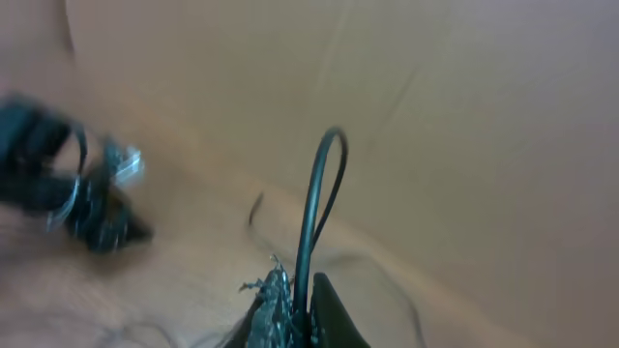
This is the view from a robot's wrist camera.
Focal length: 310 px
In three-dimensional space, how far apart are the surface at column 428, row 91 and the tan wall seen at column 464, row 97?
=> 2 inches
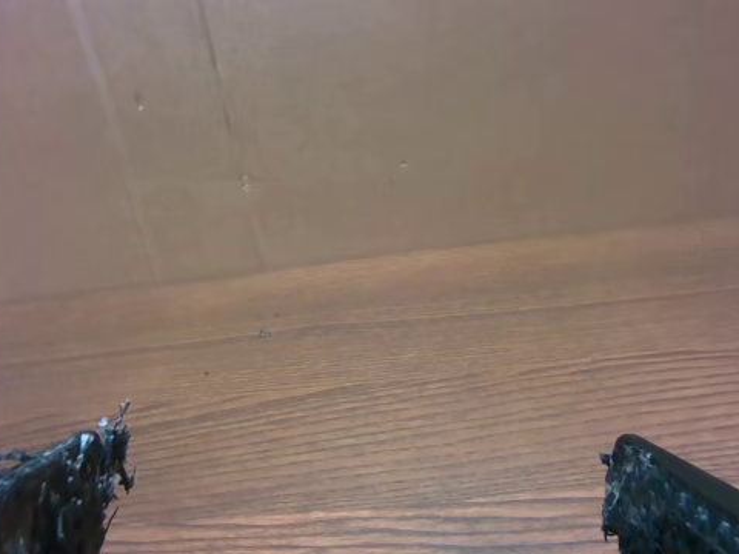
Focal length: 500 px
In three-dimensional space, how far apart are the brown cardboard wall seen at column 342, row 123 and the surface at column 664, row 431?
=> 17 inches
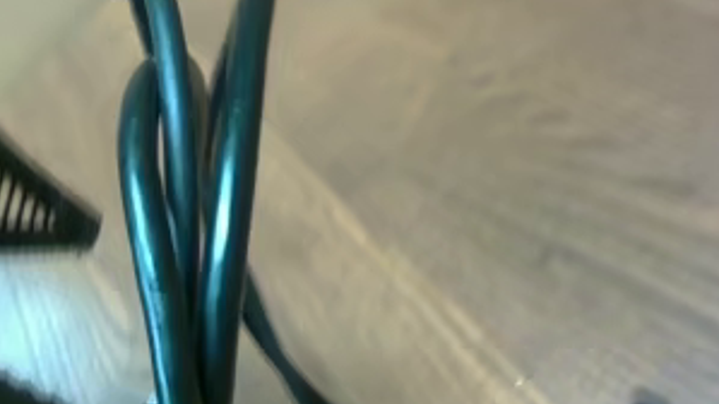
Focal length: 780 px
In three-dimensional space, how far apart are the surface at column 474, row 268 and the surface at column 13, row 347?
=> 14 inches
